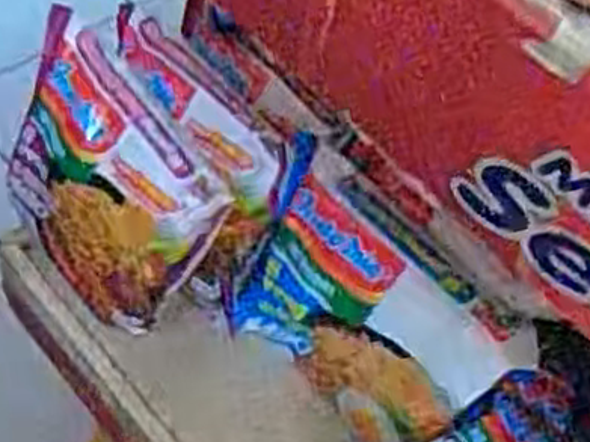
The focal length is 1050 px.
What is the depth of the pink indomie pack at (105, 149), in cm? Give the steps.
Endpoints: (49, 14), (223, 226)
Real span ≈ 15.8 cm
Apparent span = √((223 - 49)² + (226 - 14)²) = 274 px
Depth = focal length × real span / apparent span = 1050 × 15.8 / 274 = 60.5 cm
